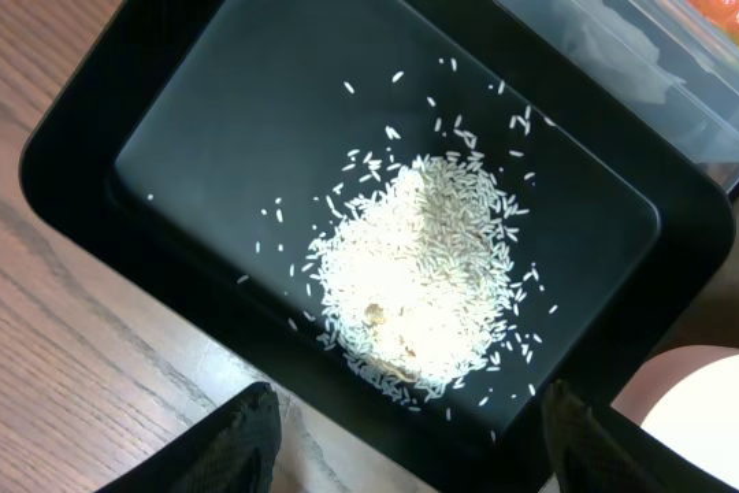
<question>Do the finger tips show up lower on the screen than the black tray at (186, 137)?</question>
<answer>yes</answer>
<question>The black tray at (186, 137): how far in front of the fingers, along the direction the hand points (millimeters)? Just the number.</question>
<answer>151</answer>
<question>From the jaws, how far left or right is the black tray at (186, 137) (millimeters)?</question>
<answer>left 110</answer>
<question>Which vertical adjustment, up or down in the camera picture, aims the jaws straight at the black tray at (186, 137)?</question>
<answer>up</answer>
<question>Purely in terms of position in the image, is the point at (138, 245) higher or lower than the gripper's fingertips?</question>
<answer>higher</answer>
